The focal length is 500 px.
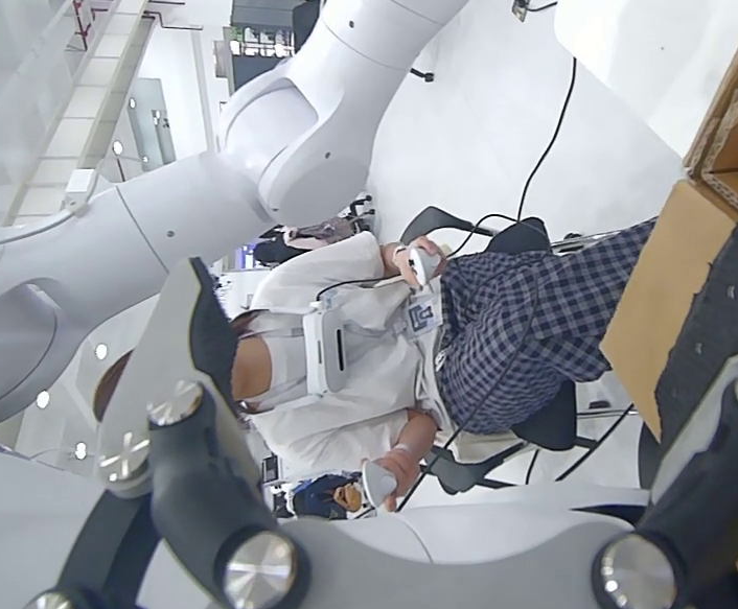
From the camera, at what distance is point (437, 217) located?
104.9cm

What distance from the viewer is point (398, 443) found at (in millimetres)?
1062

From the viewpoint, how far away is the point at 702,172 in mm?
196

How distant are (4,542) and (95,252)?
0.207m

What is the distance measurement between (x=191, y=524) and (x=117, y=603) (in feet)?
0.060

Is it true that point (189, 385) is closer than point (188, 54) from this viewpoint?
Yes

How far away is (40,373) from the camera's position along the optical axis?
42.0 cm

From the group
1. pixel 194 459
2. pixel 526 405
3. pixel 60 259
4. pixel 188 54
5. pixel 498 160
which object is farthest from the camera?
pixel 188 54

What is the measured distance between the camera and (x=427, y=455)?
1141mm

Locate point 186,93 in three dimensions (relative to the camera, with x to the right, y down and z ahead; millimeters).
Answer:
(-1973, -2259, 5534)

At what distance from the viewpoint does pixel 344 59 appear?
1.137 ft

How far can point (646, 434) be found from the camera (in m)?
0.833

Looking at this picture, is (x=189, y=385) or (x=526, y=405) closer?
(x=189, y=385)

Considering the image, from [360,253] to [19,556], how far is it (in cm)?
83.2

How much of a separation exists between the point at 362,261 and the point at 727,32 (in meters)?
0.799

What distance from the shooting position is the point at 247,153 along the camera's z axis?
16.03 inches

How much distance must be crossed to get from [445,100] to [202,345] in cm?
271.8

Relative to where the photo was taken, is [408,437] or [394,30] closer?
[394,30]

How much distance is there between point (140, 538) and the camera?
0.284ft

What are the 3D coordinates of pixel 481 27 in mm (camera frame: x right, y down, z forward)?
(477, -1246, 2067)

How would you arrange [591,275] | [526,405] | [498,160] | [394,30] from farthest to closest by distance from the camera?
[498,160]
[526,405]
[591,275]
[394,30]

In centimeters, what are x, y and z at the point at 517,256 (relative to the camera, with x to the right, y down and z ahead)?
(29.0, -9.2, 96.8)

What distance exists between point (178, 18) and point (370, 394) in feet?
19.067
